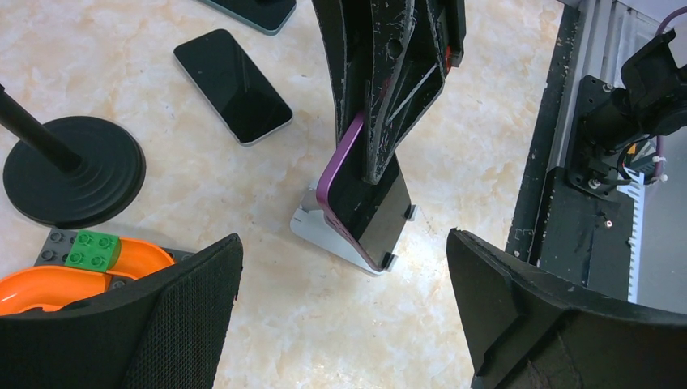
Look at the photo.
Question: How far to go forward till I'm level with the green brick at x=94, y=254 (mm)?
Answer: 66 mm

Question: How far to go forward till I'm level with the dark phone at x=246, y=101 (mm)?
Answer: 251 mm

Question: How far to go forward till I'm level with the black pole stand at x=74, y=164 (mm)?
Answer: 142 mm

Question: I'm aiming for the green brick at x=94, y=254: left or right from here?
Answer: left

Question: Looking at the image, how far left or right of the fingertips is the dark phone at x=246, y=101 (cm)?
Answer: 11.5 cm left

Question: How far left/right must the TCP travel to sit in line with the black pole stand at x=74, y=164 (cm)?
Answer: 24.9 cm left

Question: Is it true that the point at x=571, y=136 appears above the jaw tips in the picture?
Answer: yes

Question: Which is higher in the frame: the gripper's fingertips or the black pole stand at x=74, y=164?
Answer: the black pole stand at x=74, y=164

